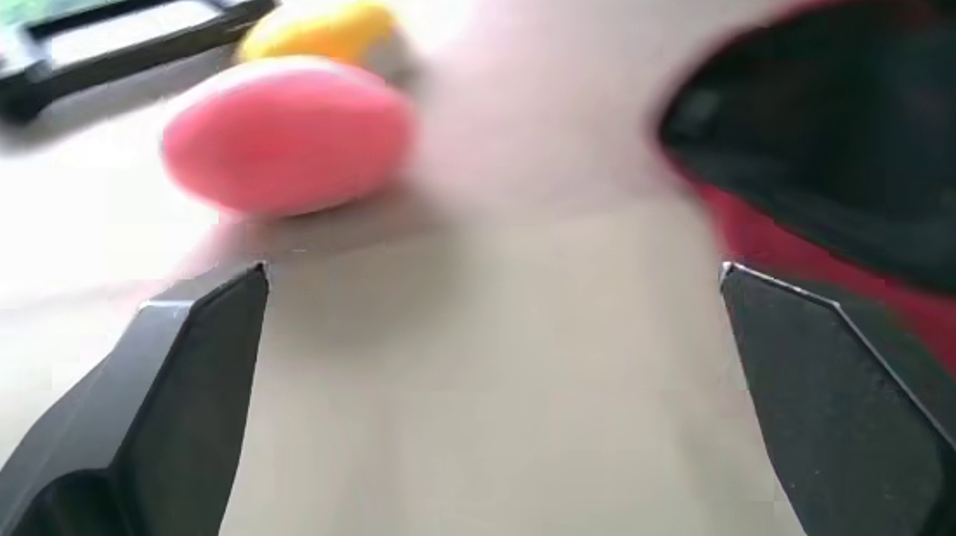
* **the pink rounded toy measured width (centimeters):** 5.8
* **the pink rounded toy max extent (centimeters):** 9.7
* **the pink rounded toy depth estimate (centimeters):** 24.5
